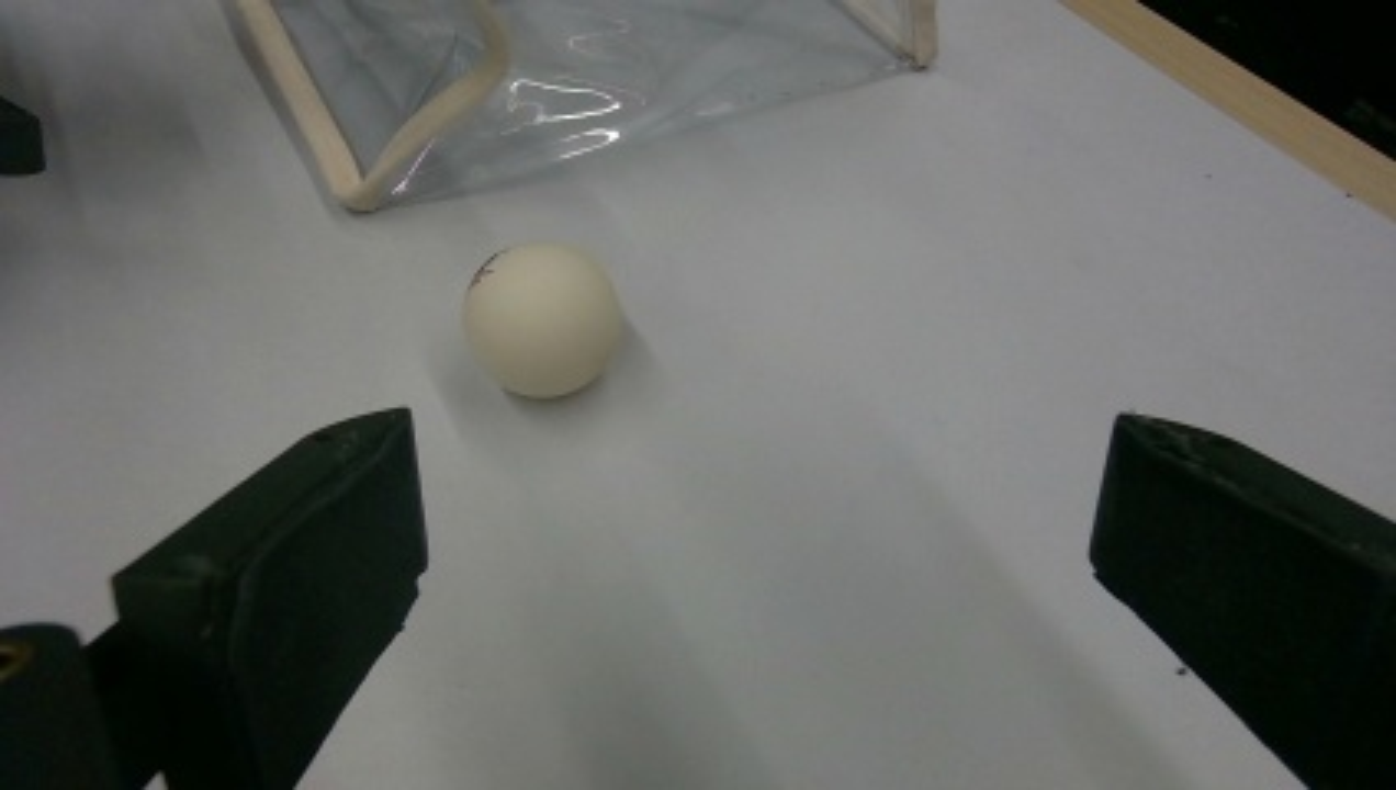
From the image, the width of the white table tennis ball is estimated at 0.037 m.
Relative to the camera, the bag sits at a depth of 0.210 m.
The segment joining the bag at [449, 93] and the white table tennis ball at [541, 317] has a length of 0.090 m.
